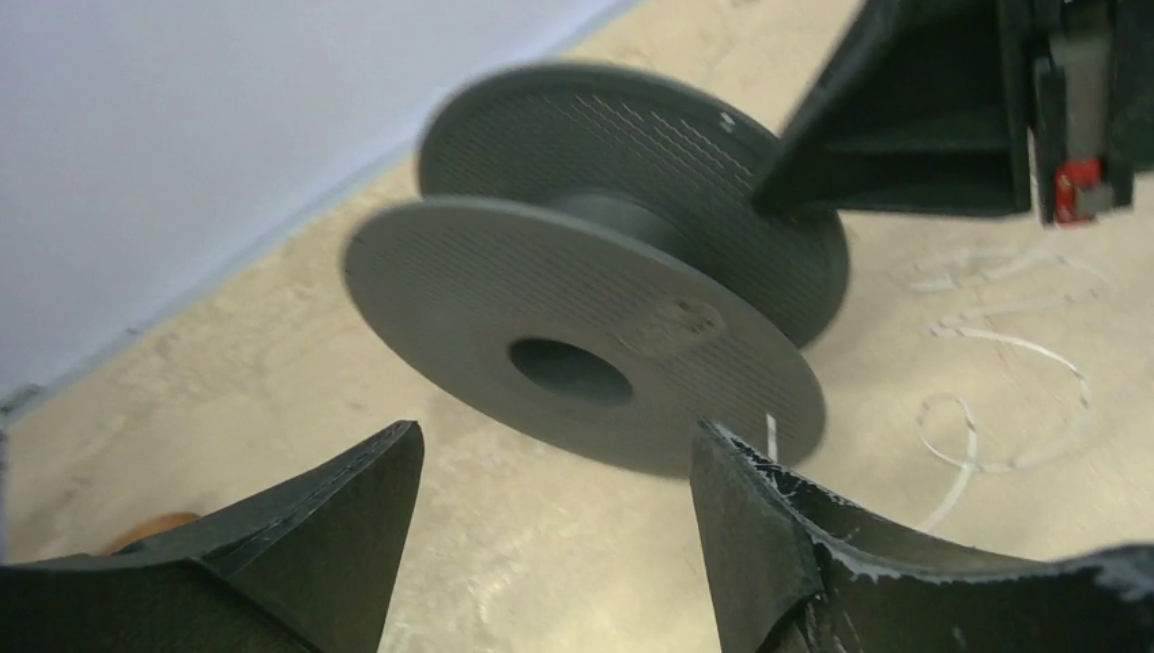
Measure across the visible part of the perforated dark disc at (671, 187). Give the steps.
Actual span ~ 15.8 cm
Opposite edges: (452, 99), (847, 258)
Span in pixels = sqrt((847 - 452)**2 + (258 - 99)**2) = 426 px
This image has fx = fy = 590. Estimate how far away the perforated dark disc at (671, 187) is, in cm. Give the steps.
Distance = focal length * actual span / span in pixels = 590 * 15.8 / 426 = 21.9 cm
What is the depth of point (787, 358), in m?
0.177
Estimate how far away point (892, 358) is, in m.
0.316
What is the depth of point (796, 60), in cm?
42.8
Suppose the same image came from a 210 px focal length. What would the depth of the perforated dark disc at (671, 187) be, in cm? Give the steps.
Distance = focal length * actual span / span in pixels = 210 * 15.8 / 426 = 7.8 cm
